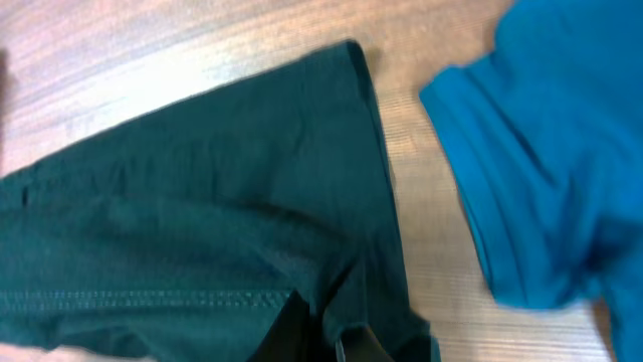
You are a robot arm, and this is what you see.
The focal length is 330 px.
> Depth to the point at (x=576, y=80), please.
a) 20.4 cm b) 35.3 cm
a) 20.4 cm
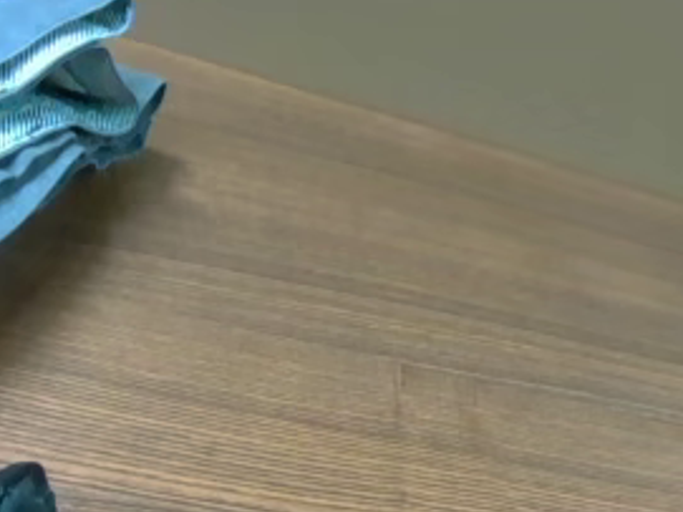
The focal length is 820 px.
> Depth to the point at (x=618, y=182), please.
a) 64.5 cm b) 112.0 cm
a) 64.5 cm
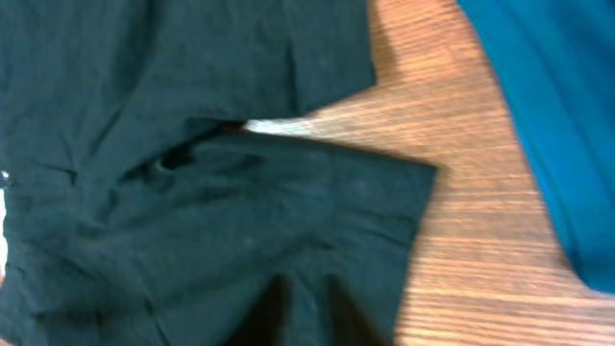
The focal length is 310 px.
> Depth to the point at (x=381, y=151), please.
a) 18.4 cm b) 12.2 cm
a) 18.4 cm
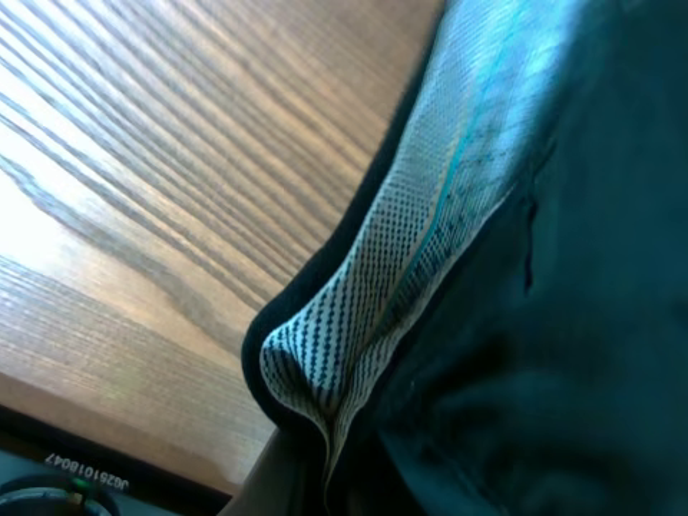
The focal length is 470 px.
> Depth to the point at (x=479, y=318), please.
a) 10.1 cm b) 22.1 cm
b) 22.1 cm
